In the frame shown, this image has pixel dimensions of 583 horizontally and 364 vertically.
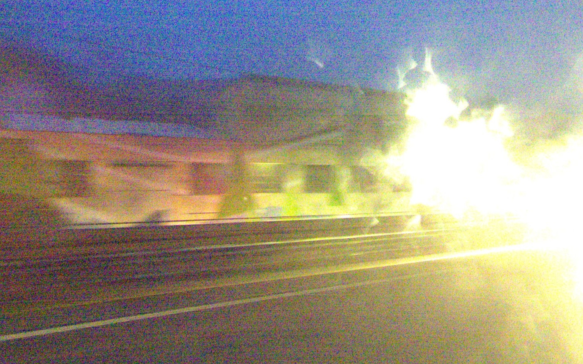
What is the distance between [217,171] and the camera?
3262 cm

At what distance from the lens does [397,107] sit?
39.5 m

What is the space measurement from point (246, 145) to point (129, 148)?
9.09 m

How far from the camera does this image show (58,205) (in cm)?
2816

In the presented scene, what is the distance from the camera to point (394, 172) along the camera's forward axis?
4000 centimetres

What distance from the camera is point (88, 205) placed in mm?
28934

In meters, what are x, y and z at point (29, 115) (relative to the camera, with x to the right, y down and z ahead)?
(-50.51, -12.48, 77.58)

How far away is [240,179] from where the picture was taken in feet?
109

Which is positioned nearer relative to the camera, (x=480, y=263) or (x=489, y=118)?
(x=480, y=263)

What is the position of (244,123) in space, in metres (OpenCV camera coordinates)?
(-3.99, -4.81, 33.22)

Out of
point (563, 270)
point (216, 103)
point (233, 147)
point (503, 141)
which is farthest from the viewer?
point (503, 141)

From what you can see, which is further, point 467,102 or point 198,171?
point 467,102

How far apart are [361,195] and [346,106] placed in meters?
8.62

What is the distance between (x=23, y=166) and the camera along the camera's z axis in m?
27.3

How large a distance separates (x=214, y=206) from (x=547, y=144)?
58882 mm

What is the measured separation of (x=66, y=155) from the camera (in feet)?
92.9

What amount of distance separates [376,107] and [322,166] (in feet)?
27.0

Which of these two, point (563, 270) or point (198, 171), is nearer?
point (563, 270)

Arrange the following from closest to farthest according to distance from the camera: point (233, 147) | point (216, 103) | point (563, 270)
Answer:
point (563, 270) → point (233, 147) → point (216, 103)

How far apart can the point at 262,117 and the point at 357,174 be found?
36.8 feet

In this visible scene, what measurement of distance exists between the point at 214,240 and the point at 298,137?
98.1 feet

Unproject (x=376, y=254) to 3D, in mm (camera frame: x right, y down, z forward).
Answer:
(1664, 1365, 7430)

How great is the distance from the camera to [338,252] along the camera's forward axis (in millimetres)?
7605
